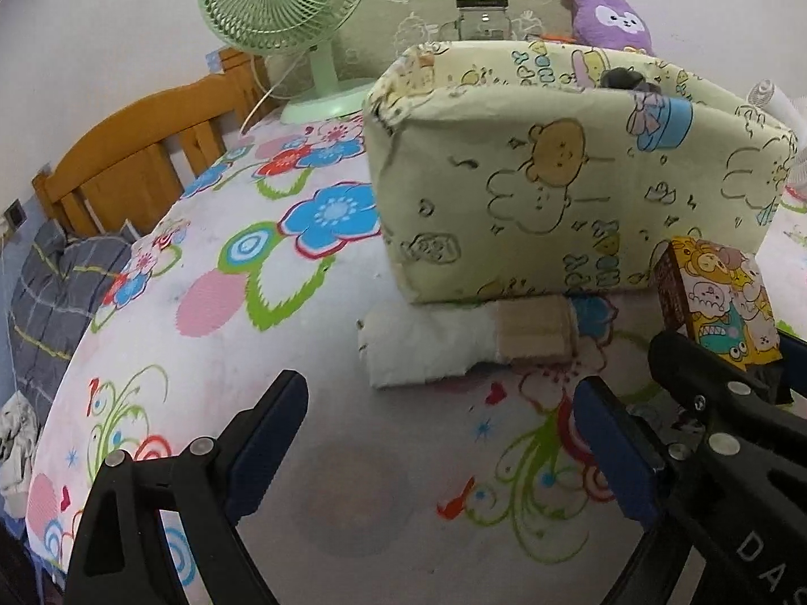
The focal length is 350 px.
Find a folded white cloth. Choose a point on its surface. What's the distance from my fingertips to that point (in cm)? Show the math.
Where the fingertips would meet: at (438, 368), depth ≈ 13.1 cm
Folded white cloth: at (430, 347), depth ≈ 12.9 cm
Forward = object depth - fingertip depth = 12.9 - 13.1 = -0.2 cm
Right of the fingertips ≈ -0.3 cm
Down from the fingertips ≈ -0.9 cm
Straight-line distance = √(forward² + right² + down²) = √((-0.2)² + (-0.3)² + (-0.9)²) = 1.0 cm
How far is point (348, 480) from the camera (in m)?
0.11
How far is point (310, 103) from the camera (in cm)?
42.9
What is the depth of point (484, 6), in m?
0.35
